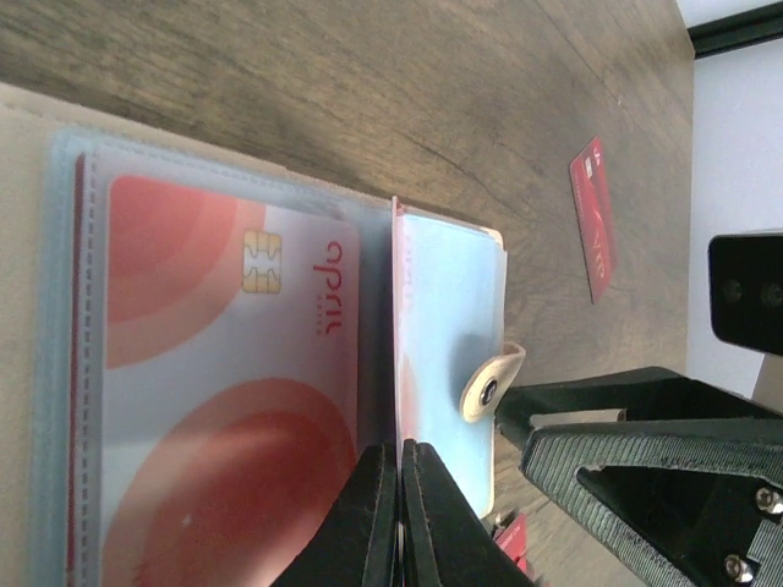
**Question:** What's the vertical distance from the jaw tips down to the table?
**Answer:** 2.9 cm.

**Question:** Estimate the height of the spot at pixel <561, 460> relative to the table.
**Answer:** 3.8 cm.

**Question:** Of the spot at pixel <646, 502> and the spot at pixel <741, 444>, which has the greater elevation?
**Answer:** The spot at pixel <741, 444>.

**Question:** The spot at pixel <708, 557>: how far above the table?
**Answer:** 7.2 cm.

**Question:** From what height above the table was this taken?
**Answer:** 8.8 cm.

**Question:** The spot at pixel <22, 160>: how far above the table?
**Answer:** 0.0 cm.

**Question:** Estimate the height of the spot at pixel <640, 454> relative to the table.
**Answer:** 5.7 cm.

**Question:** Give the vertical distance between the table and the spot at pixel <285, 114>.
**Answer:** 0.0 cm.

